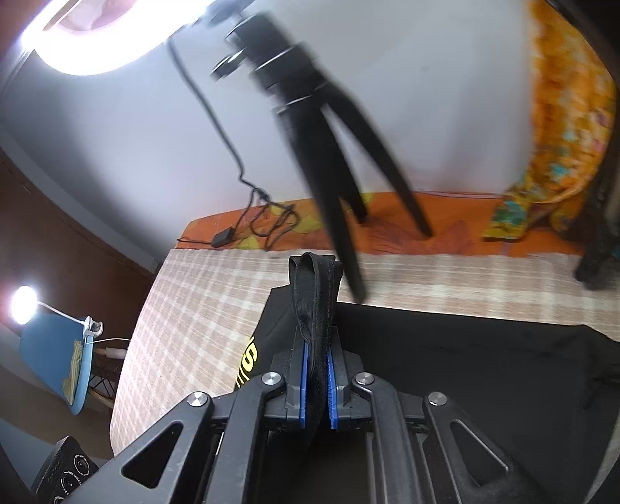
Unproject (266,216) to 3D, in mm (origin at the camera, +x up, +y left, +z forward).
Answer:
(70, 66, 332)

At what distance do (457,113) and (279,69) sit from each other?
0.473 feet

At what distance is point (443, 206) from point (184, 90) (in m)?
0.302

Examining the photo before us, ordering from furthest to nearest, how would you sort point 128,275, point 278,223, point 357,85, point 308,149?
1. point 128,275
2. point 278,223
3. point 357,85
4. point 308,149

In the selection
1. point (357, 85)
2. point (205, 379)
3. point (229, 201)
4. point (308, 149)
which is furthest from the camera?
point (229, 201)

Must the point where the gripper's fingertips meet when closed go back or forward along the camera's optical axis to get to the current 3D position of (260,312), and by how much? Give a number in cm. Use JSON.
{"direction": "forward", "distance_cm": 12.2}

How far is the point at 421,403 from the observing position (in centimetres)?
6.6

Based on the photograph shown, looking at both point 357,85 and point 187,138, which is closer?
point 357,85

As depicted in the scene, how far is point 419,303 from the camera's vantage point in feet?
0.533

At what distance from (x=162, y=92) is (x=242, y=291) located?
0.276 metres

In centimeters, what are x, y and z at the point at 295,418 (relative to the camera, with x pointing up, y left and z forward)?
(-4.6, 0.5, 6.2)

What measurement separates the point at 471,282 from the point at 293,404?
0.488ft

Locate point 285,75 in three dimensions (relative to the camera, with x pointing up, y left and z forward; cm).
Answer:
(8.8, 1.3, 8.6)

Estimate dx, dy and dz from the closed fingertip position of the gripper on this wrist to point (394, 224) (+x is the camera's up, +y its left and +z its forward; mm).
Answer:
(75, -75, 84)

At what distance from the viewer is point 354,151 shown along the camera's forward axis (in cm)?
21.3

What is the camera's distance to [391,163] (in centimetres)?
12.6

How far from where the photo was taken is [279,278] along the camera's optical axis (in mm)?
257

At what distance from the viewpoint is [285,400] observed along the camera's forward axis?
7.0 centimetres

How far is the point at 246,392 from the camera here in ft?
0.225

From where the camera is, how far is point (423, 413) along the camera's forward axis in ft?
0.200

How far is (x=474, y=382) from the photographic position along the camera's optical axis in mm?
111

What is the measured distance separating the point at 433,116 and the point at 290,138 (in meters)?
0.133

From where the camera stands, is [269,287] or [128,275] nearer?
[269,287]

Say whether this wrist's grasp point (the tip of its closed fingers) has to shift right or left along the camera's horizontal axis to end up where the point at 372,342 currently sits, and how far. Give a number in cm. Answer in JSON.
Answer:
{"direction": "right", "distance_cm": 4.1}

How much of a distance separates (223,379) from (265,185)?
0.822ft

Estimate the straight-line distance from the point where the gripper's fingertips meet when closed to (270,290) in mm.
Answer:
136
